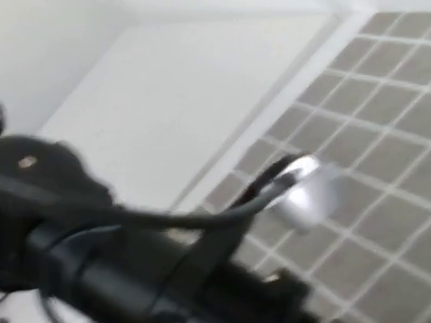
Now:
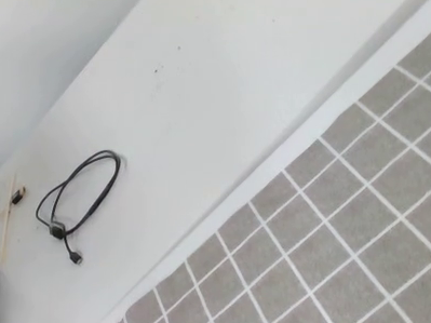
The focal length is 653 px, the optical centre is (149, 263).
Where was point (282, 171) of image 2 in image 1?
[197, 205]
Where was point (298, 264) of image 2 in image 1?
hidden
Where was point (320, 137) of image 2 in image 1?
[228, 173]
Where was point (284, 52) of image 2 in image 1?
[191, 119]
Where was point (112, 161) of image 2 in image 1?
hidden
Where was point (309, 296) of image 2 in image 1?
hidden
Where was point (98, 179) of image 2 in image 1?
hidden
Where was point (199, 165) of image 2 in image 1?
hidden
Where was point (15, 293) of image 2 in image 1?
out of view
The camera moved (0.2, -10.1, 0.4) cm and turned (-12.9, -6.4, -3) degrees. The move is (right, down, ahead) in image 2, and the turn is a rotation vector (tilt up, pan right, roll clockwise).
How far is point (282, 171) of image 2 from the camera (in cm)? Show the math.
In image 1: (197, 205)
Lens distortion: small
Corrected for the turn = (197, 205) rotated by (12.9, 6.4, 3) degrees = (283, 54)
Disparity in y = 54 − 171 = -117 px
Pixels from centre = 54 − 263 = -209 px
Depth = (focal length × move down − pixels from centre × move ahead) ÷ disparity = (653 × (-10.1) − (-209) × 0.4) ÷ (-117) = (-6595.3 − (-83.6)) ÷ (-117) = -6511.7 ÷ (-117) = 55.7 cm
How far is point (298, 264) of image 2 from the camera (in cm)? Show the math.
In image 1: hidden, so can't triangulate
Estimated depth ≈ 48.4 cm
